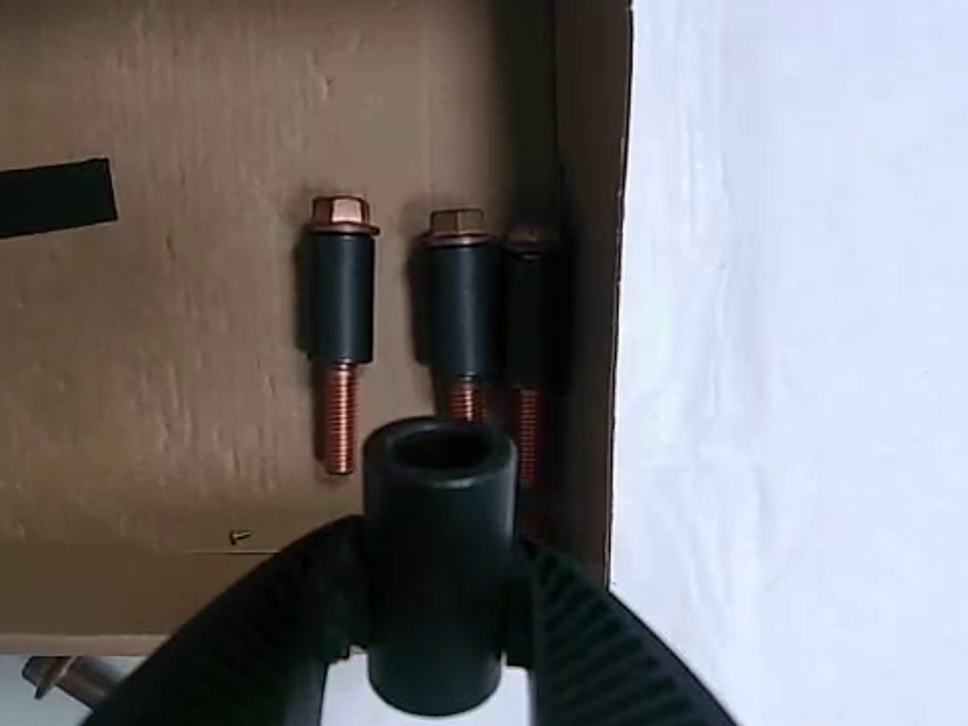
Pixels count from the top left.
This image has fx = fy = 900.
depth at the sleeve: 12 centimeters
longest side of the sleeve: 4 centimeters
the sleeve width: 2 centimeters
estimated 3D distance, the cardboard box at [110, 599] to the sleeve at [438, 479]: 13 centimeters
